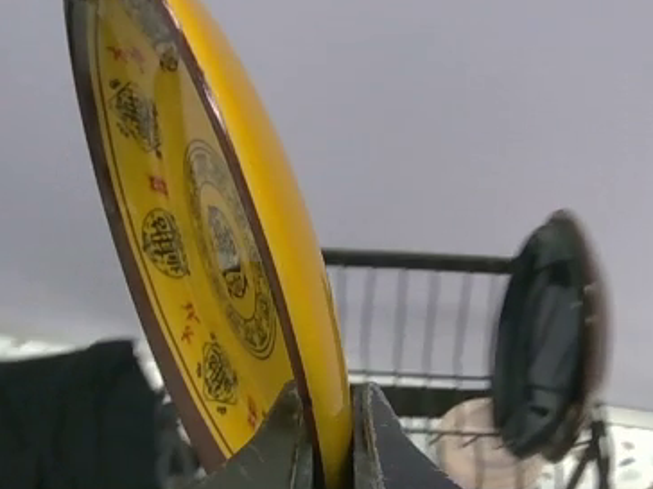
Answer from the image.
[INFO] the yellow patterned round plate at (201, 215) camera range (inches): 8
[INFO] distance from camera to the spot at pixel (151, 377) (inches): 30
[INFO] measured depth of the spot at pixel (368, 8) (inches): 20
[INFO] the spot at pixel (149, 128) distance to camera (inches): 8
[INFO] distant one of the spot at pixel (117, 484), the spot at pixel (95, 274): spot at pixel (95, 274)
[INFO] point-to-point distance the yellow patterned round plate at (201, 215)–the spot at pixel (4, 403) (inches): 25
